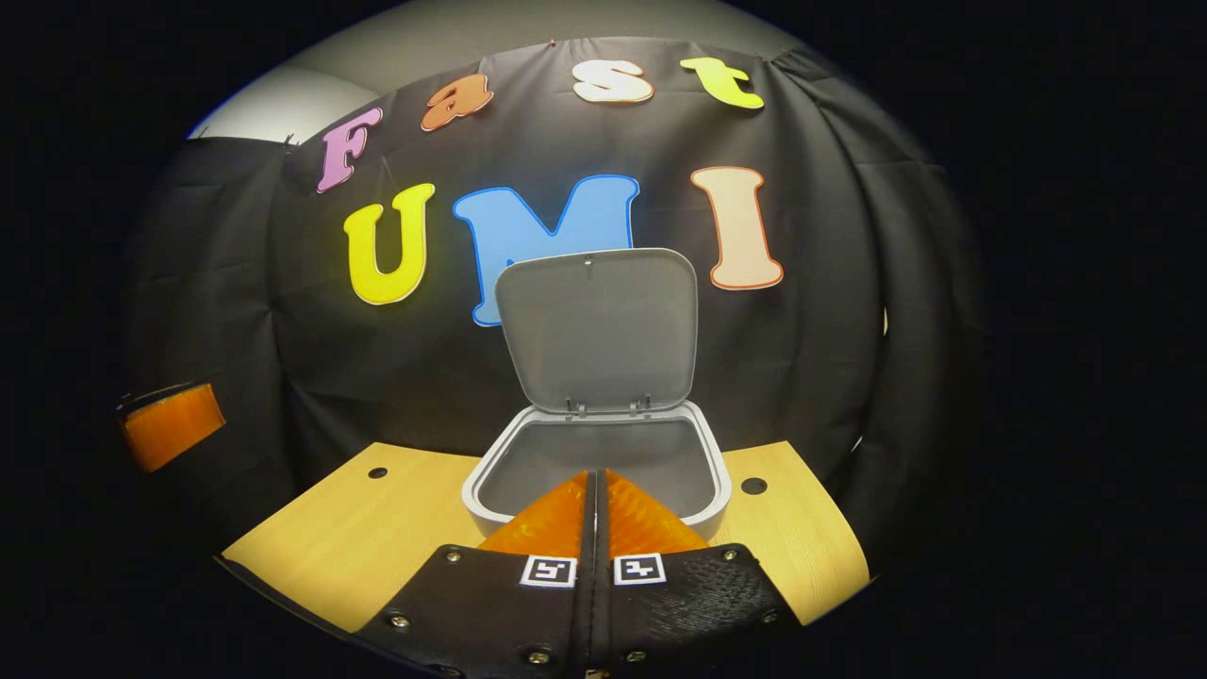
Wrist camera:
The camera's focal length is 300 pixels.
(1) Would you mind estimating how wide the lid seen at (597, 307) is? Tell me briefly.
Solution: That'd be about 20.1 centimetres.
